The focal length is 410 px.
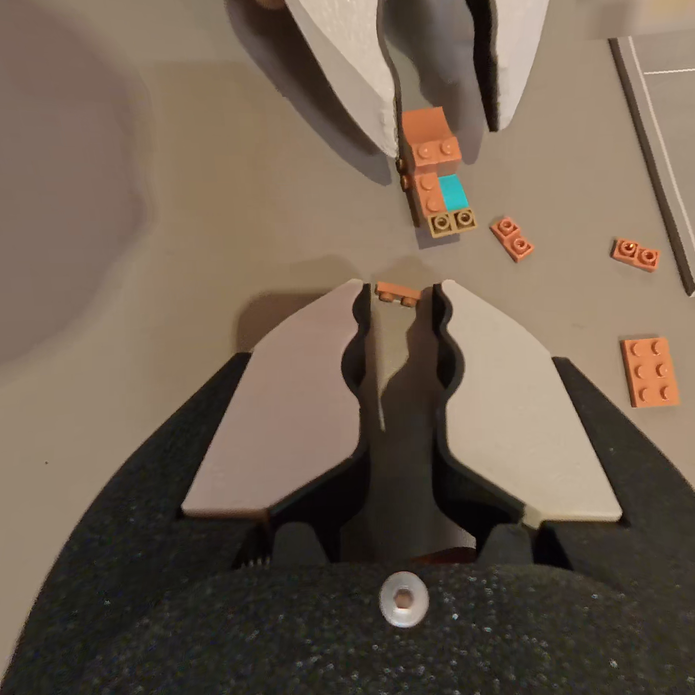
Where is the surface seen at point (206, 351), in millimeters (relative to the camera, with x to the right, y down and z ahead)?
(-46, 0, 149)

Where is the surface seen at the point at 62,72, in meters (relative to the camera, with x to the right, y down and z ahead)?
(-0.107, -0.106, 0.166)

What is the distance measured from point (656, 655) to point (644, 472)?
0.097 feet

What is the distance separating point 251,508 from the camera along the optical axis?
0.222 feet

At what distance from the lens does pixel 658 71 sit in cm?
14.7

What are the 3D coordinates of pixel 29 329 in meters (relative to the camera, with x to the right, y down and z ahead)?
(-0.104, -0.007, 0.154)

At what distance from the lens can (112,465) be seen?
0.147 metres

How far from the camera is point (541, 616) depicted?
48mm

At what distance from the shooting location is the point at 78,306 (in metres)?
0.154

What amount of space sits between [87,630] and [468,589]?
0.046 meters

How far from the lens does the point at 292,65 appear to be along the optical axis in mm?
161

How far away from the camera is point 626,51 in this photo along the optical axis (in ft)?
0.489

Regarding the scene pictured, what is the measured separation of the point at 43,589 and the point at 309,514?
0.034 metres

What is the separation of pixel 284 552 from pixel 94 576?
0.081ft

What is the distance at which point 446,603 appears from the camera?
51 mm

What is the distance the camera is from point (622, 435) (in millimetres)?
71

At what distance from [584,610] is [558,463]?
0.080 feet
